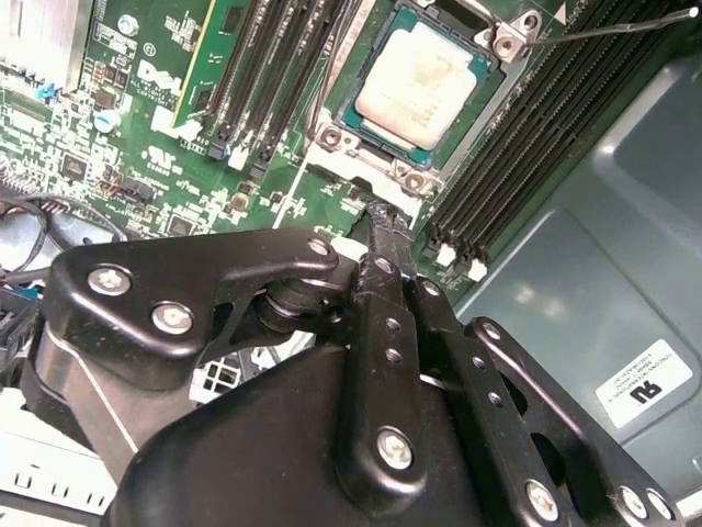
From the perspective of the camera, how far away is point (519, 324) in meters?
0.210

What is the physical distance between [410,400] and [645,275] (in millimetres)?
132

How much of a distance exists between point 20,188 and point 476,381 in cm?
24.7

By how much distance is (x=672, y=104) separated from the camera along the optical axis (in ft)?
0.605

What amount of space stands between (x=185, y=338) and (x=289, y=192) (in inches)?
6.41

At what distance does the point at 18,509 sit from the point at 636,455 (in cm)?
31.1

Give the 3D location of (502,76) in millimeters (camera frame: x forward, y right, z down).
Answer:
(193, 69, -83)

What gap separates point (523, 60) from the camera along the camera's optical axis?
18.8 cm

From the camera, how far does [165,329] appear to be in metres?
0.066

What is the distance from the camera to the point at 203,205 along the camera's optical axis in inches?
9.09

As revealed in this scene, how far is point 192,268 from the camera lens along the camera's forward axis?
0.082 metres

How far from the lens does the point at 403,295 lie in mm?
125

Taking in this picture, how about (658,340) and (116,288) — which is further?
(658,340)

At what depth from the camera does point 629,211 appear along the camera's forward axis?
0.178m

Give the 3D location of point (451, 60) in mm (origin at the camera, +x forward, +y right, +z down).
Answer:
(183, 43, -85)

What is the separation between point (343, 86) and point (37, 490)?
26.7cm

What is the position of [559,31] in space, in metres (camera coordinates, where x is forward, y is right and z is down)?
(0.183, 0.090, -0.098)

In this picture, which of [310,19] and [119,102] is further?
[119,102]

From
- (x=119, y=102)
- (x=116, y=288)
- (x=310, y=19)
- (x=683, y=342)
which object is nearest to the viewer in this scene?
(x=116, y=288)

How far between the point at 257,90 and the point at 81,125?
0.291 ft

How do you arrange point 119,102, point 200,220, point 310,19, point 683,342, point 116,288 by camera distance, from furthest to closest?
point 200,220
point 119,102
point 310,19
point 683,342
point 116,288

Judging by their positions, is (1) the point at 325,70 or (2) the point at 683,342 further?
(1) the point at 325,70

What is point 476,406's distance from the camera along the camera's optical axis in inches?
3.13
